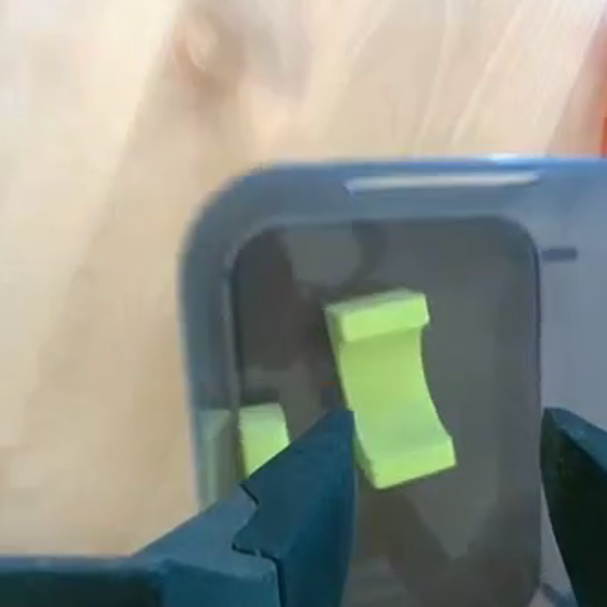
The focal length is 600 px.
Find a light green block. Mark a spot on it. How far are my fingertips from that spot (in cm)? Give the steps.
Where the fingertips would meet: at (440, 439), depth ≈ 11.0 cm
Light green block: at (376, 321), depth ≈ 19.6 cm
Forward = object depth − fingertip depth = 19.6 − 11.0 = 8.6 cm
Right of the fingertips ≈ -1.3 cm
Down from the fingertips ≈ -2.4 cm
Total distance = √(forward² + right² + down²) = √(8.6² + (-1.3)² + (-2.4)²) = 9.0 cm
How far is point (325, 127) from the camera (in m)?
0.209
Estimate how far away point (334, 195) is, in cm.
20.7
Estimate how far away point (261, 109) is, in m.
0.203
